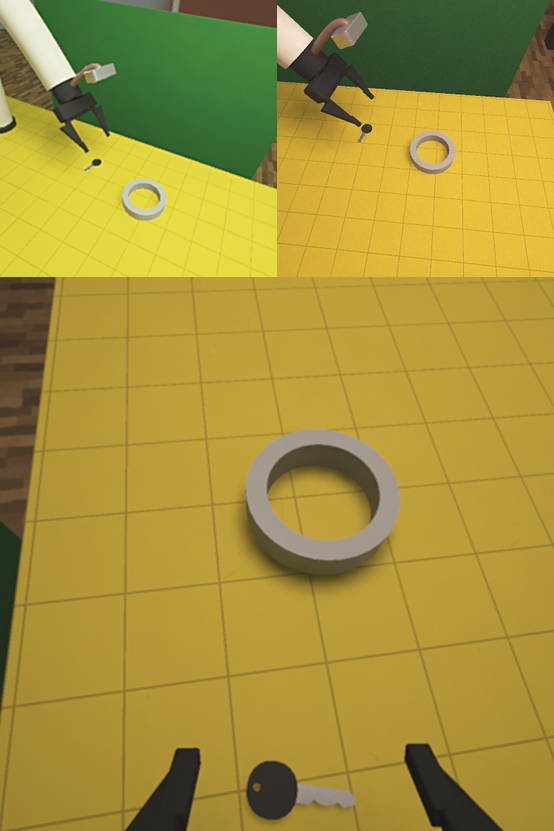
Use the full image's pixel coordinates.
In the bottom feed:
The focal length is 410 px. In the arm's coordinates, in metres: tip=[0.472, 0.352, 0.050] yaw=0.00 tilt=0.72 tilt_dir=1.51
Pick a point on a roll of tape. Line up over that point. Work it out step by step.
Roll of tape: pixel (338, 458)
Going straight down, the gripper lands at: (285, 751)
Error right in the picture ≈ 0.043 m
Error up in the picture ≈ 0.191 m
Picture right, in the arm's axes = (cos(yaw), sin(yaw)) = (cos(0.00), sin(0.00)) = (1.000, 0.000)
Picture up, in the arm's axes = (-sin(yaw), cos(yaw)) = (0.000, 1.000)
Move = error right × picture right + error up × picture up = 0.043 × (1.000, 0.000) + 0.191 × (0.000, 1.000) = (0.043, 0.191) m
Goal = tip + move = (0.472, 0.352) + (0.043, 0.191) = (0.515, 0.543) m
Distance to move = √(0.043² + 0.191²) = 0.196 m
Lined up before the move (within 0.02 m)? 0.196 ≥ 0.02, so no
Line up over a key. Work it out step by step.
Key: pixel (286, 791)
Going straight down, the gripper lands at: (285, 751)
Error right in the picture ≈ 0.000 m
Error up in the picture ≈ -0.019 m
Picture right, in the arm's axes = (cos(yaw), sin(yaw)) = (cos(0.00), sin(0.00)) = (1.000, 0.000)
Picture up, in the arm's axes = (-sin(yaw), cos(yaw)) = (0.000, 1.000)
Move = error right × picture right + error up × picture up = 0.000 × (1.000, 0.000) + (-0.019) × (0.000, 1.000) = (0.000, -0.019) m
Goal = tip + move = (0.472, 0.352) + (0.000, -0.019) = (0.472, 0.333) m
Distance to move = √(0.000² + (-0.019)²) = 0.019 m
Lined up before the move (within 0.02 m)? 0.019 < 0.02, so yes
